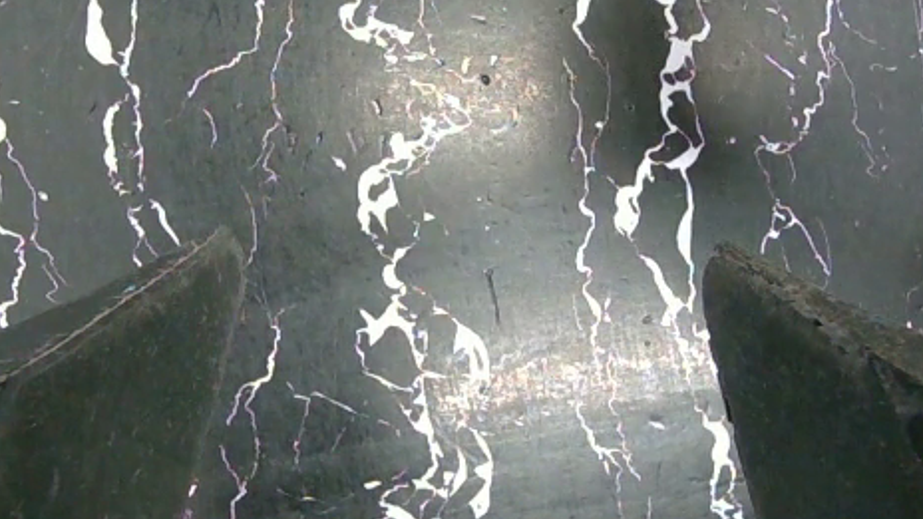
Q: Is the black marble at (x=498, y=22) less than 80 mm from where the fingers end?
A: no
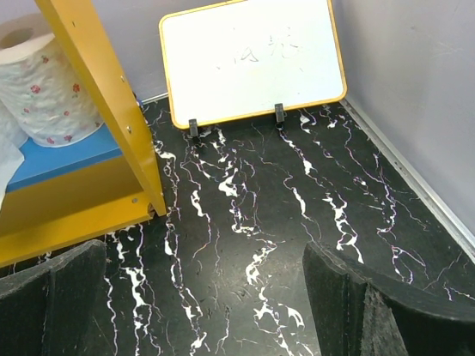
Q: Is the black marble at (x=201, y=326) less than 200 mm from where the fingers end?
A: no
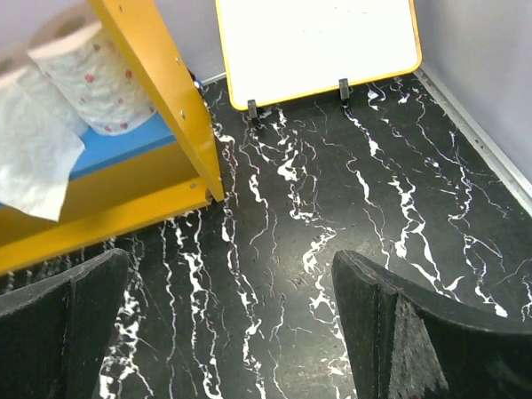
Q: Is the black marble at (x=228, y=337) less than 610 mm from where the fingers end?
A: yes
